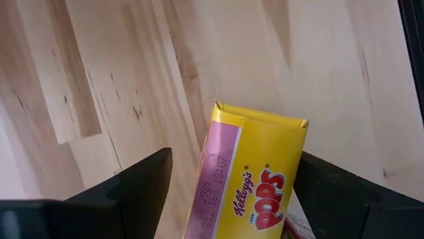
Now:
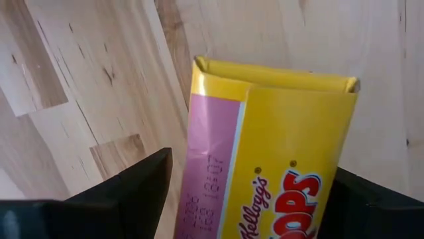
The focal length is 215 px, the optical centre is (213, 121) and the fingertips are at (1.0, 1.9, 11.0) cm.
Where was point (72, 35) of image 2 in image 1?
[112, 82]
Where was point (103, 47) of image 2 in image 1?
[135, 91]
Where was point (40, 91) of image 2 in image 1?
[81, 125]
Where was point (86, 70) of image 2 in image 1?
[119, 108]
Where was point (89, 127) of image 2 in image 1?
[116, 154]
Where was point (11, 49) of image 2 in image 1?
[65, 91]
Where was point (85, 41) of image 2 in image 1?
[121, 87]
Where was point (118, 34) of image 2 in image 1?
[147, 82]
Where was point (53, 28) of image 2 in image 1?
[98, 77]
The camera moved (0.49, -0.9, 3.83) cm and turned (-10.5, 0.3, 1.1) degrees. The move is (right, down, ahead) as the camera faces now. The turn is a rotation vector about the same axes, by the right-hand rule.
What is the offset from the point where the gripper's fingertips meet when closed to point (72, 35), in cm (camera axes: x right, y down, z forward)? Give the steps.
Match in image 1: (112, 82)
Lens distortion: small
With the camera's turn undone = (112, 82) rotated by (10.5, -0.3, -1.1) degrees = (104, 41)
Shift in x = 104 - 72 = 32 px
Pixels from centre = 104 - 213 = -109 px
Depth = (focal length * move right - pixels from centre * move ahead) / shift = (215 * 0.49 - (-109) * 3.83) / 32 = (105.35 - (-417.47)) / 32 = 522.82 / 32 = 16.3 cm
Right of the camera = (x - centre x) * depth / focal length = (72 - 213) * 16.3 / 215 = -10.7 cm
Down from the camera = (y - centre y) * depth / focal length = (35 - 121) * 16.3 / 215 = -6.5 cm
Offset = (right, down, depth) - fingertips = (-10.7, -6.5, 16.3) - (1.0, 1.9, 11.0) = (-11.7, -8.4, 5.3) cm
Between the fingers? no
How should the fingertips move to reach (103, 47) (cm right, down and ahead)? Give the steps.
Match in image 1: (135, 91)
Lens distortion: small
With the camera's turn undone = (135, 91) rotated by (10.5, -0.3, -1.1) degrees = (129, 51)
Shift in x = 129 - 103 = 26 px
Pixels from centre = 129 - 213 = -84 px
Depth = (focal length * move right - pixels from centre * move ahead) / shift = (215 * 0.49 - (-84) * 3.83) / 26 = (105.35 - (-321.72)) / 26 = 427.07 / 26 = 16.4 cm
Right of the camera = (x - centre x) * depth / focal length = (103 - 213) * 16.4 / 215 = -8.4 cm
Down from the camera = (y - centre y) * depth / focal length = (47 - 121) * 16.4 / 215 = -5.6 cm
Offset = (right, down, depth) - fingertips = (-8.4, -5.6, 16.4) - (1.0, 1.9, 11.0) = (-9.4, -7.5, 5.4) cm
Between the fingers? no
